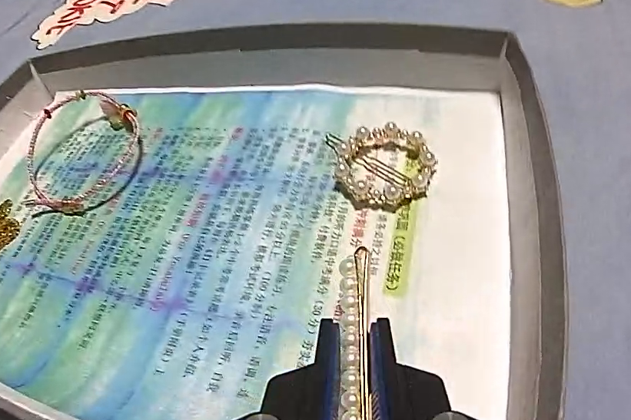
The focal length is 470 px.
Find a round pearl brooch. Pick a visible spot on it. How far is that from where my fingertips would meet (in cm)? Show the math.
Where the fingertips would meet: pixel (353, 351), depth ≈ 12.9 cm
Round pearl brooch: pixel (386, 164), depth ≈ 19.1 cm
Forward = object depth − fingertip depth = 19.1 − 12.9 = 6.2 cm
Right of the fingertips ≈ 1.4 cm
Down from the fingertips ≈ -5.9 cm
Straight-line distance = √(forward² + right² + down²) = √(6.2² + 1.4² + (-5.9)²) = 8.7 cm
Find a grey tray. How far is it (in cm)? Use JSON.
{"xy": [536, 177], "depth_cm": 14.7}
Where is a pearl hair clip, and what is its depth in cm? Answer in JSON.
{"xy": [356, 332], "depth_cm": 14.3}
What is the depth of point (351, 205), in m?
0.18
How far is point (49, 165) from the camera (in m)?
0.22
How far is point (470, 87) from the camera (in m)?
0.21
